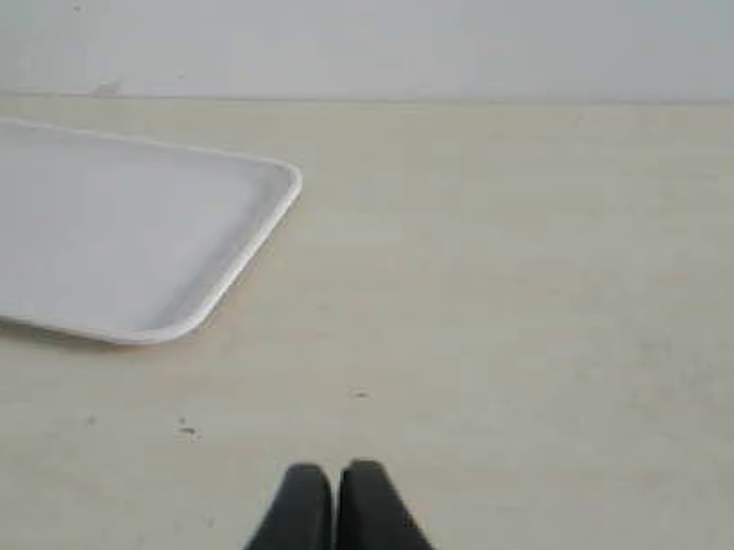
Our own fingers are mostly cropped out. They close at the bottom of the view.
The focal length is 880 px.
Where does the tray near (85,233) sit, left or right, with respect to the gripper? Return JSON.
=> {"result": "left"}
